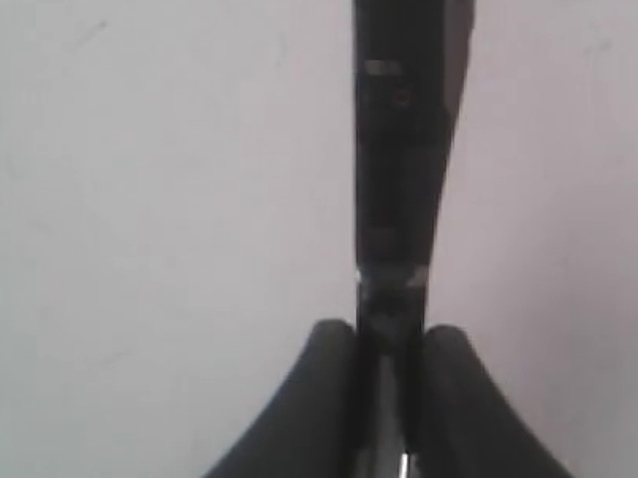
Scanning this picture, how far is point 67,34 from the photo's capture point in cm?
15.4

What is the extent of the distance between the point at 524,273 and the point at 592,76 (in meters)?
0.041

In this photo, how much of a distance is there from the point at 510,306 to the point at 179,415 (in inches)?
2.88

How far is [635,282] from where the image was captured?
0.157m

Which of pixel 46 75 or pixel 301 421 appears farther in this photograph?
pixel 46 75

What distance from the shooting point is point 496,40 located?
14.8cm

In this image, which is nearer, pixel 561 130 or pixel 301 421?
pixel 301 421

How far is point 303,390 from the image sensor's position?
10.5cm

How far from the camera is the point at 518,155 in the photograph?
15.3 centimetres

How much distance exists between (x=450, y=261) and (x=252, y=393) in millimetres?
50

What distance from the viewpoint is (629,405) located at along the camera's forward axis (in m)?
0.163

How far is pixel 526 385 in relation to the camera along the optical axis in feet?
0.535

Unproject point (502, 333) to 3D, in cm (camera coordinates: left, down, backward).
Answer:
(-3.8, 2.0, -16.1)

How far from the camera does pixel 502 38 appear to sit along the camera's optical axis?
148 mm

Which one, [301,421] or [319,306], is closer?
[301,421]

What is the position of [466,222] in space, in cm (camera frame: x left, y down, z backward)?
(-3.0, -0.3, -15.6)

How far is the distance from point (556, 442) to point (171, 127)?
104 millimetres

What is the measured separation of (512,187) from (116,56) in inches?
3.21

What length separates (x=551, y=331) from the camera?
160mm

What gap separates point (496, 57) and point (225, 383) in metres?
0.087

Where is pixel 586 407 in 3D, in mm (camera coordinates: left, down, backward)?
(-57, 36, -164)
